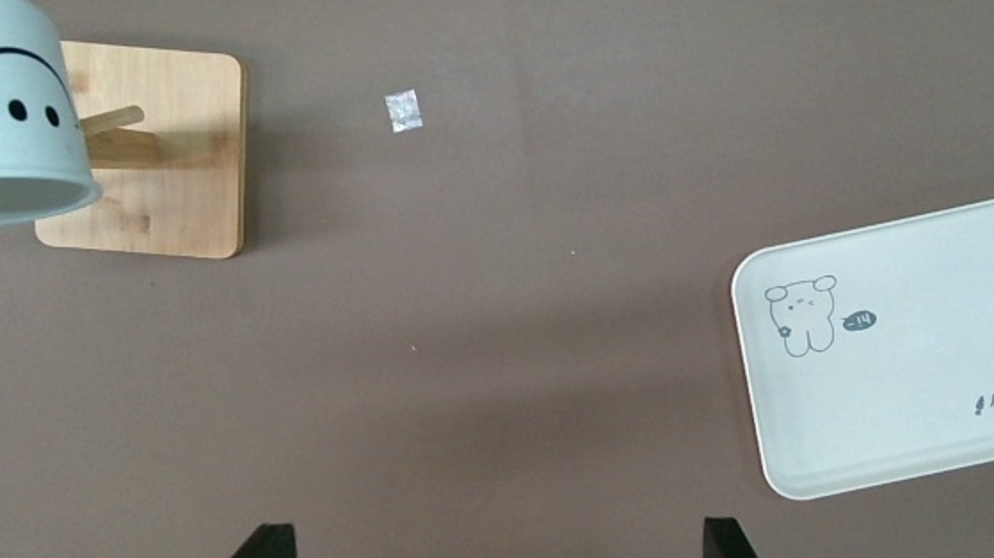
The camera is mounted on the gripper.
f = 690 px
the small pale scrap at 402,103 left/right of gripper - Left
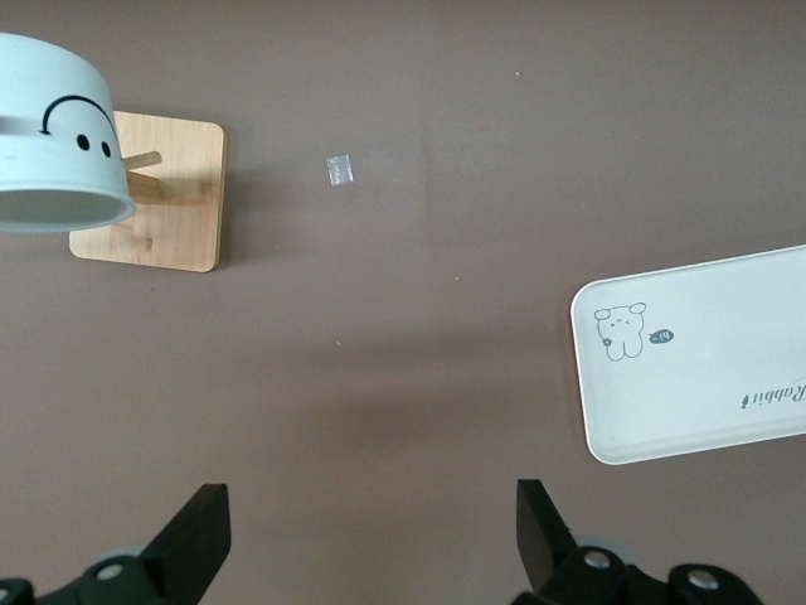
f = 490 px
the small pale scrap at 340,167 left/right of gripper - Left
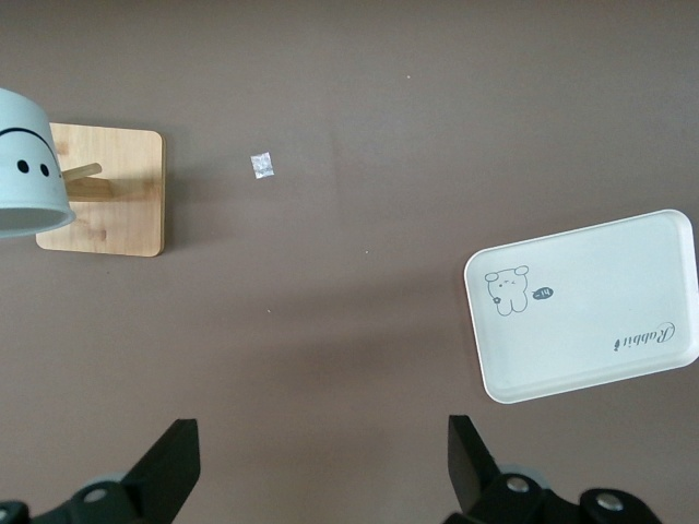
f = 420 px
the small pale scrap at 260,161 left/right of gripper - Left
